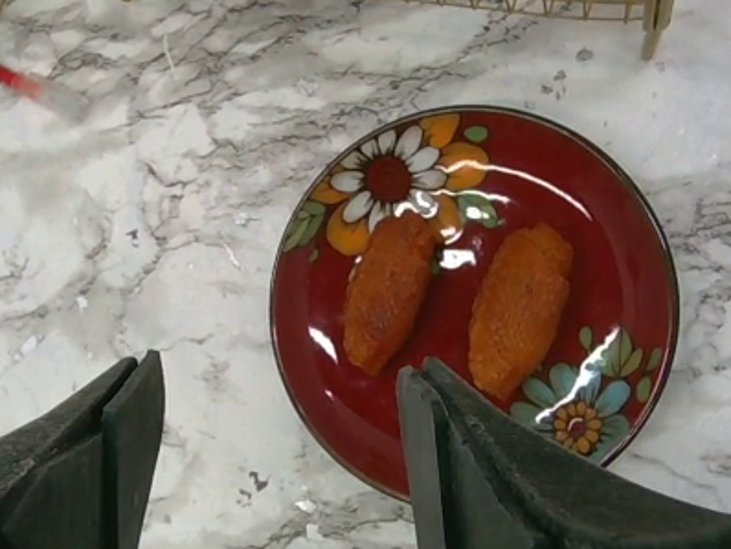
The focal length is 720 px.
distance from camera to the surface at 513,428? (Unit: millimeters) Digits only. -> 106
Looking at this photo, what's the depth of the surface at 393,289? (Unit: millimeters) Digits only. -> 291
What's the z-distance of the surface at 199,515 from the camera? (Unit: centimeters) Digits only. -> 33.7
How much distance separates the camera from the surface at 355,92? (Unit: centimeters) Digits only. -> 32.7
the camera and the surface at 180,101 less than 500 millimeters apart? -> yes
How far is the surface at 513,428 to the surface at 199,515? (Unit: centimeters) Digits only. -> 26.9
